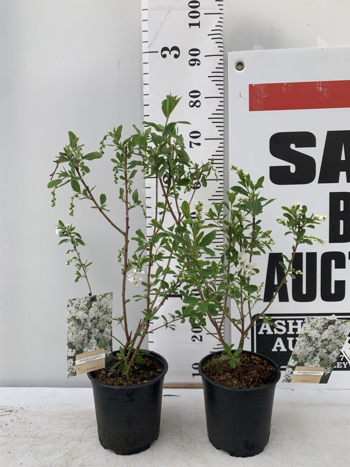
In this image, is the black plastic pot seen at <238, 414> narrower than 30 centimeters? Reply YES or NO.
YES
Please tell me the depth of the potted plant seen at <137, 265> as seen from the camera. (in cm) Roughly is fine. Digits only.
115
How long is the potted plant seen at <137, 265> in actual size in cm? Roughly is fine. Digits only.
80
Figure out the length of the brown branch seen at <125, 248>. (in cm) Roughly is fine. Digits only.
46
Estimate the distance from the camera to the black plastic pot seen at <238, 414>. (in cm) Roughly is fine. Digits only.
113
